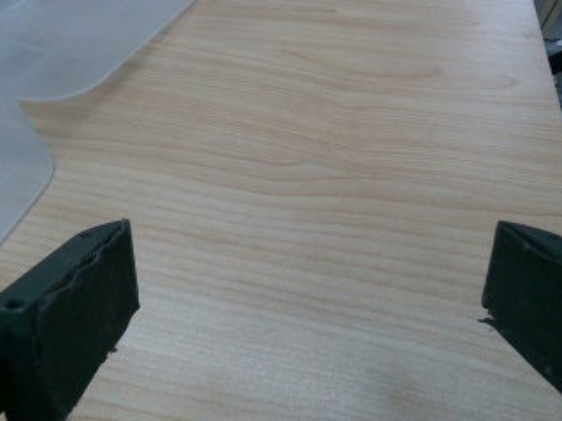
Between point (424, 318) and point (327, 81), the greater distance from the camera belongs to point (327, 81).
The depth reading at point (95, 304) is 7 centimeters.
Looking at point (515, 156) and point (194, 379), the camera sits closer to point (194, 379).
